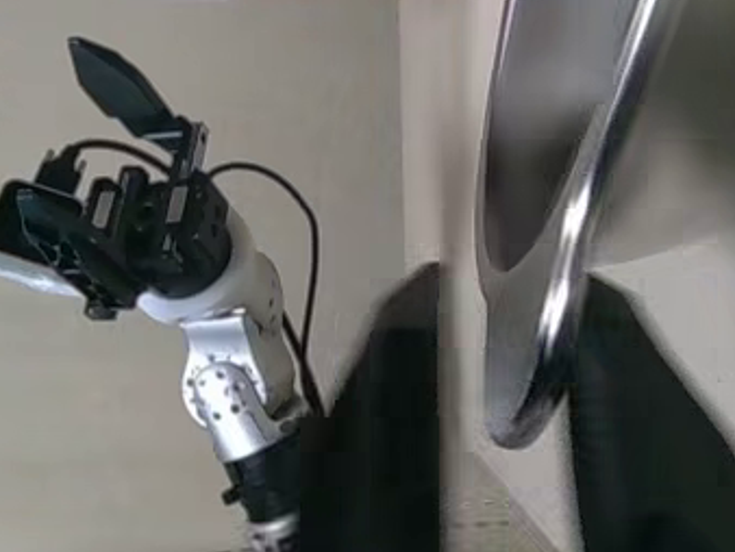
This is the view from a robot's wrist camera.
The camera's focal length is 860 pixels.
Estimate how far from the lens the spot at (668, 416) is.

I'd say 8.2 centimetres.

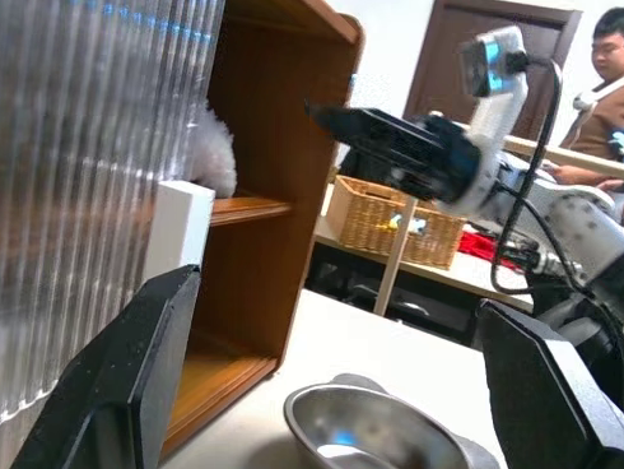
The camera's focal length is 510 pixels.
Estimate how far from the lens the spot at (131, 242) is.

I'd say 24.5 centimetres.

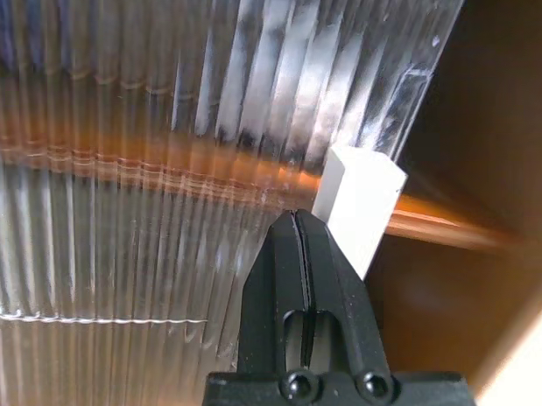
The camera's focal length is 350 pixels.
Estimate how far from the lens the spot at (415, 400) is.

I'd say 7.0 centimetres.

